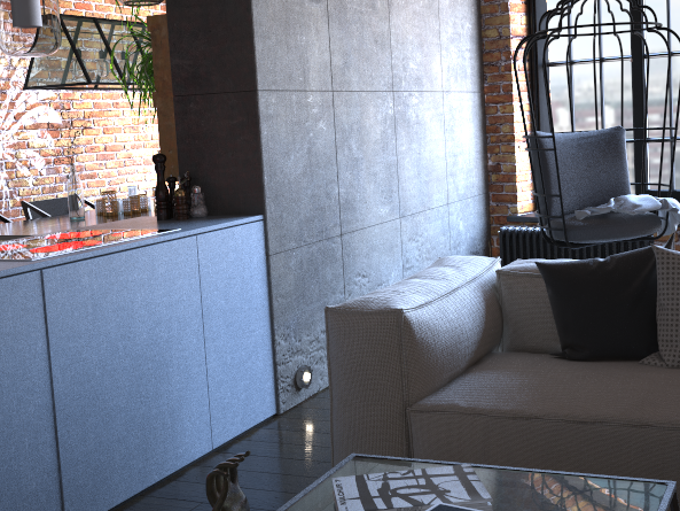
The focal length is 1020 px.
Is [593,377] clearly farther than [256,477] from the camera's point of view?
No

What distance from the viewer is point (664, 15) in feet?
136

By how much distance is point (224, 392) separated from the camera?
3.90 metres

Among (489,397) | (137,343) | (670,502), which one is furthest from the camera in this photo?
(137,343)

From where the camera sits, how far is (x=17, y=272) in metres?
2.94

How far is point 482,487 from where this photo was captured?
6.86 ft

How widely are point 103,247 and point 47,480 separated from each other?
737 millimetres

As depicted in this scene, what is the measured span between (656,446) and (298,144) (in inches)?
87.8

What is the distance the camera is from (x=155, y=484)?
354 centimetres

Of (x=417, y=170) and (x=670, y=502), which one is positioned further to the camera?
(x=417, y=170)

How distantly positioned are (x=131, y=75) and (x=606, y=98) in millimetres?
40343

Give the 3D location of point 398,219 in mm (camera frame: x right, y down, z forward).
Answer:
(311, -189, 5390)

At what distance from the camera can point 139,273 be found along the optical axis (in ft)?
11.3

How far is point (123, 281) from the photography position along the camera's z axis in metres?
3.36

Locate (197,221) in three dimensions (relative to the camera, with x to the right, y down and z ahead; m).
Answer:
(-0.56, -0.14, 4.05)

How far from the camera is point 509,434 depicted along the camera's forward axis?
2860mm

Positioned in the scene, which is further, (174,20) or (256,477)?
(174,20)

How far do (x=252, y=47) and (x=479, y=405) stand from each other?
6.10ft

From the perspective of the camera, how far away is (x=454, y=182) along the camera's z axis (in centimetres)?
618

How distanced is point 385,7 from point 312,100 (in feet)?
3.30

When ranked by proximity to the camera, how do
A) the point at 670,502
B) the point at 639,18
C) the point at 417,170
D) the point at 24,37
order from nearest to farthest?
the point at 670,502
the point at 24,37
the point at 417,170
the point at 639,18

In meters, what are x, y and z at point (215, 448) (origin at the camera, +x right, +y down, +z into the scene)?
(-0.46, 0.72, 3.85)

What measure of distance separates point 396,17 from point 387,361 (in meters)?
2.84
